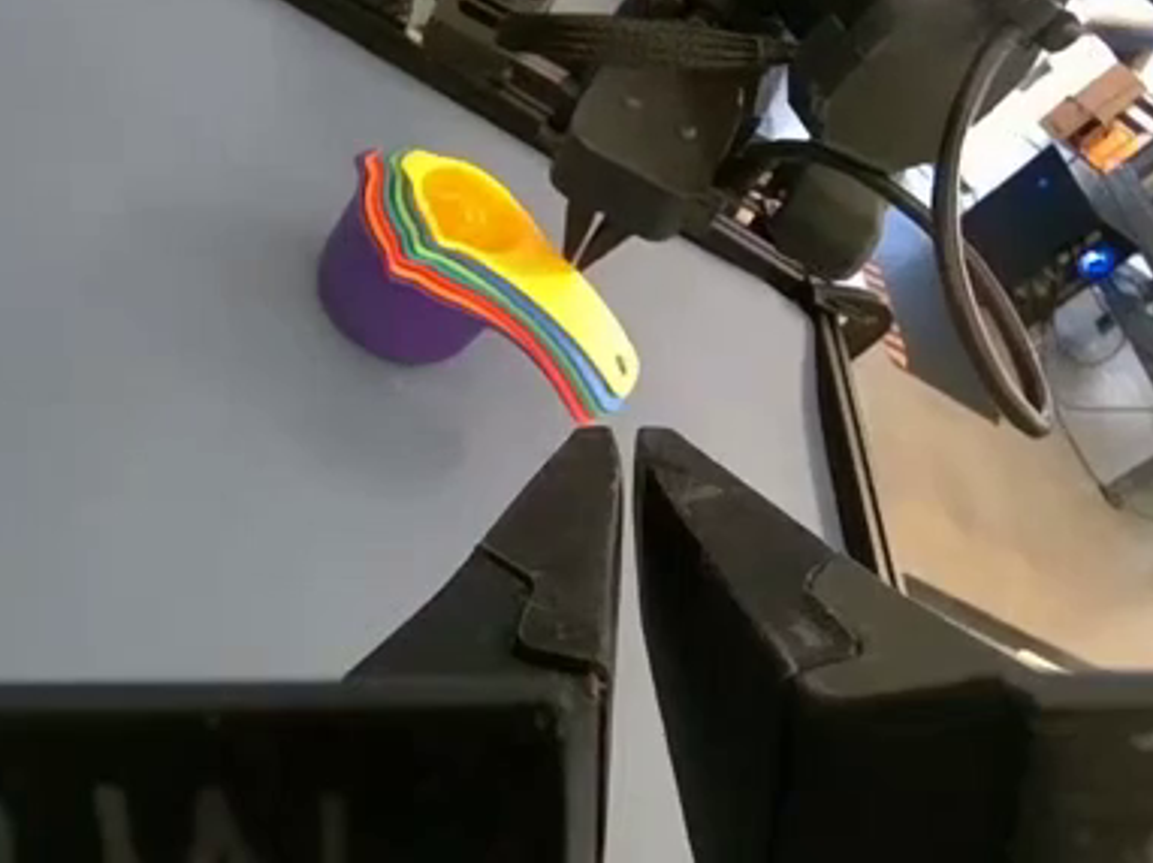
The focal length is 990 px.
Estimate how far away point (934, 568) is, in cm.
218.7
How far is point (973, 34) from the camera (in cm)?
25.5
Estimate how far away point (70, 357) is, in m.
0.34
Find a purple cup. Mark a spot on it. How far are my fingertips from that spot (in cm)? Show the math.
Where the fingertips would meet: at (649, 484), depth: about 10.9 cm
Purple cup: at (387, 315), depth: about 41.0 cm
Forward = object depth - fingertip depth = 41.0 - 10.9 = 30.1 cm
Right of the fingertips: about -7.9 cm
Down from the fingertips: about -1.9 cm
Total distance = sqrt(forward^2 + right^2 + down^2) = sqrt(30.1^2 + (-7.9)^2 + (-1.9)^2) = 31.2 cm
